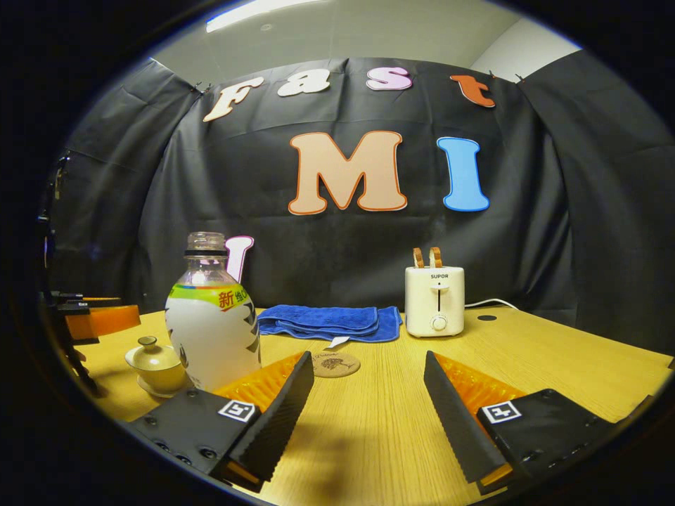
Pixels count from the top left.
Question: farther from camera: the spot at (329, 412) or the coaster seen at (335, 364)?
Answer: coaster seen at (335, 364)

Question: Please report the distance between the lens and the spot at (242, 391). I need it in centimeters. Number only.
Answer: 9

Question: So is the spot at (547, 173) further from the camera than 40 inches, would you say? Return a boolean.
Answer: False

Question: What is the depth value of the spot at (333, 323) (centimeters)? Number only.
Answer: 52

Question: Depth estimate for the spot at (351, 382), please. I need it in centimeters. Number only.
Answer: 27

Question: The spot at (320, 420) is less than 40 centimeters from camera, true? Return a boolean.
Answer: True

